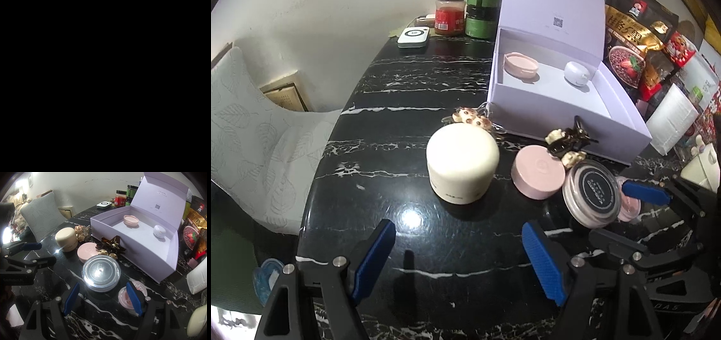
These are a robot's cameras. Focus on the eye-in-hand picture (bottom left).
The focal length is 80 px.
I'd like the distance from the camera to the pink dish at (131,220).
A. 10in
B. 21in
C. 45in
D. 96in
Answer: A
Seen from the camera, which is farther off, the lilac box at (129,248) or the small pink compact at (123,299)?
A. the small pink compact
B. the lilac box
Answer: B
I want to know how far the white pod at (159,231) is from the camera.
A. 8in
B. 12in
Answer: A
